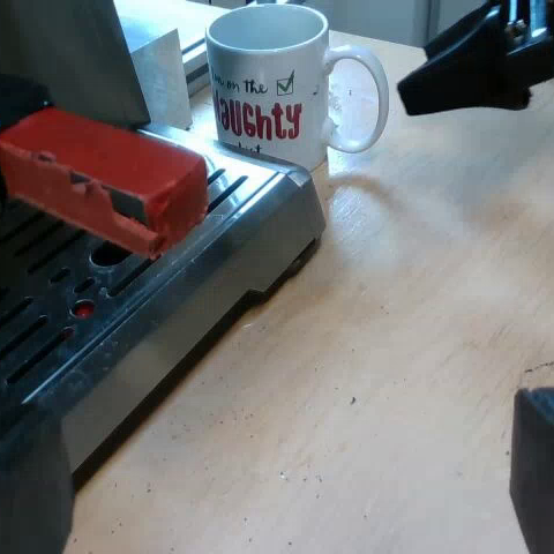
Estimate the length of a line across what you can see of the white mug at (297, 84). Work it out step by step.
Physical span ≈ 11.5 cm
Edges: (213, 95), (384, 74)
Span in pixels = √((384 - 213)² + (95 - 74)²) = 172 px
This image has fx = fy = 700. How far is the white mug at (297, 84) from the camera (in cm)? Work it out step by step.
Depth = focal length × physical span / span in pixels = 700 × 11.5 / 172 = 46.8 cm
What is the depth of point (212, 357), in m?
0.372
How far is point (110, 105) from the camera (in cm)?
42.6
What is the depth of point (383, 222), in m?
0.455
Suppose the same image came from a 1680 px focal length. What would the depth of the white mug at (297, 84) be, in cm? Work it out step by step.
Depth = focal length × physical span / span in pixels = 1680 × 11.5 / 172 = 112.3 cm
